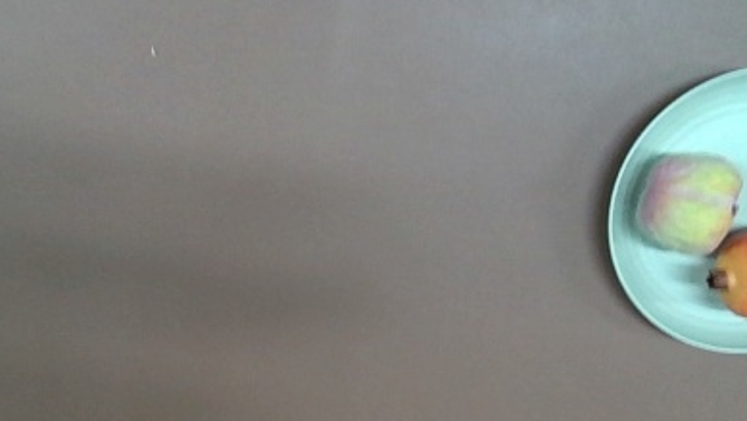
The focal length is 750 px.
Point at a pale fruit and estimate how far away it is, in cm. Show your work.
Location: (690, 197)
Endpoints: (677, 249), (701, 154)
Apparent size = sqrt((701 - 677)**2 + (249 - 154)**2) = 98 px
Actual size ~ 7.2 cm
Distance from the camera = focal length * actual size / apparent size = 750 * 7.2 / 98 = 55.1 cm
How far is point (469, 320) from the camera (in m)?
0.65
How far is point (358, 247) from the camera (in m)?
0.64
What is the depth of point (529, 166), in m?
0.61
